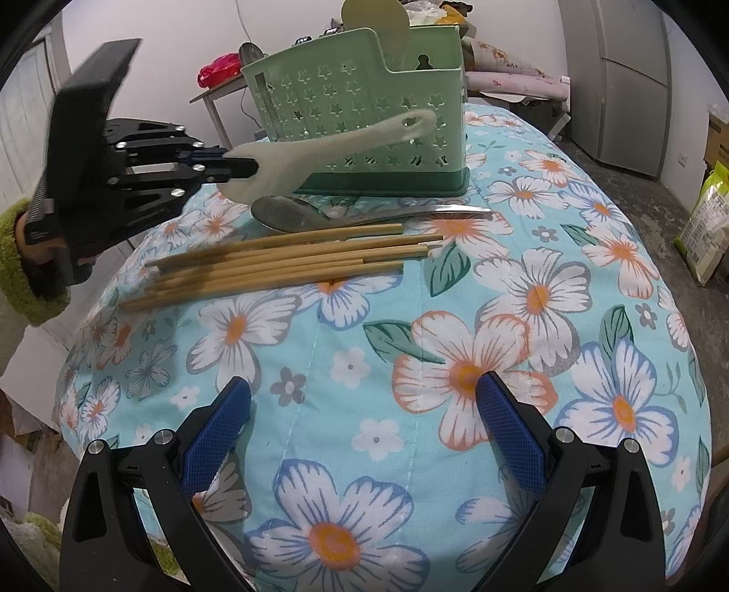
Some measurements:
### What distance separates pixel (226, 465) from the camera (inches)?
Roughly 3.8 inches.

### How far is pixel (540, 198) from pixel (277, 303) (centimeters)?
Roughly 20.1 centimeters.

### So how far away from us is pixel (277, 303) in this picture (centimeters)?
Roughly 15.5 centimeters.

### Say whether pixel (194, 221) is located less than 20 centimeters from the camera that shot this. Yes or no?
No.

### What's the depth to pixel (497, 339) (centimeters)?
Roughly 11.4 centimeters.

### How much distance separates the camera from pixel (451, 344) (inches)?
Roughly 4.7 inches.

